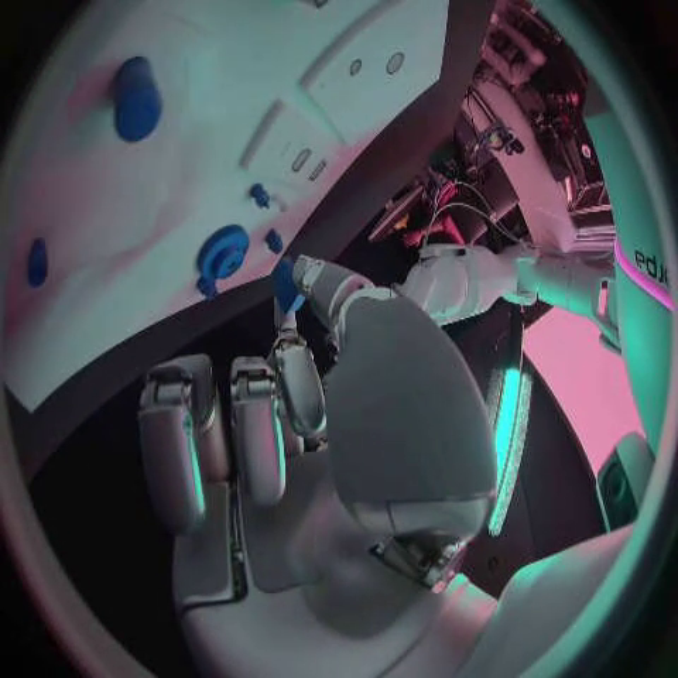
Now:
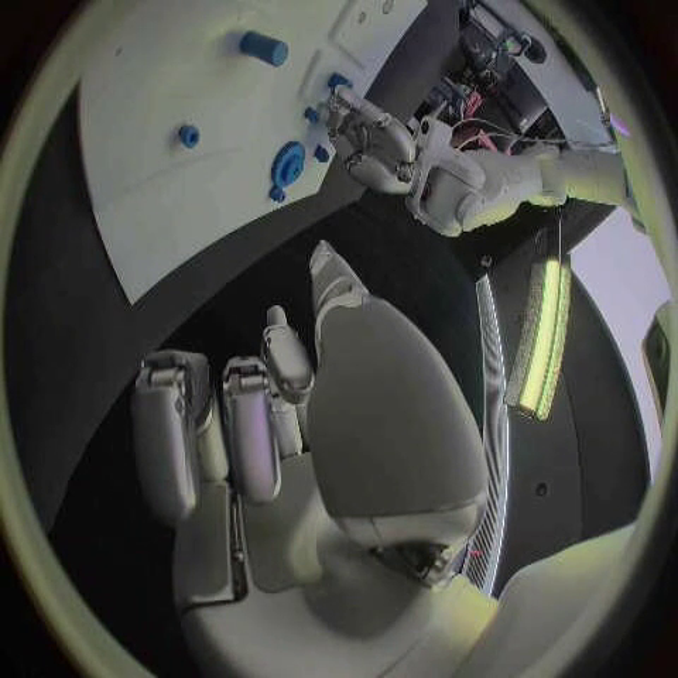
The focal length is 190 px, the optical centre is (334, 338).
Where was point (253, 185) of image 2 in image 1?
[171, 279]
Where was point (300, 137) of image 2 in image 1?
[243, 220]
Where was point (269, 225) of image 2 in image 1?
[201, 312]
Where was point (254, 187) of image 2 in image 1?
[174, 280]
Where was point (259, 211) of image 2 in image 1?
[183, 303]
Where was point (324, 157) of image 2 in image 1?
[276, 243]
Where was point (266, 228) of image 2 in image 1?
[197, 314]
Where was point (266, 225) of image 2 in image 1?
[197, 312]
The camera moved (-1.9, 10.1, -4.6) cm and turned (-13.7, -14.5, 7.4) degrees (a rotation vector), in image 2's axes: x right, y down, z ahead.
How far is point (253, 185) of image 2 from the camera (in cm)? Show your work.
Match in image 1: (171, 279)
Lens distortion: too large to triangulate
Estimated depth ≈ 21.4 cm
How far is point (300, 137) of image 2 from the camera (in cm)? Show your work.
Match in image 1: (243, 220)
Lens distortion: too large to triangulate
Estimated depth ≈ 21.4 cm
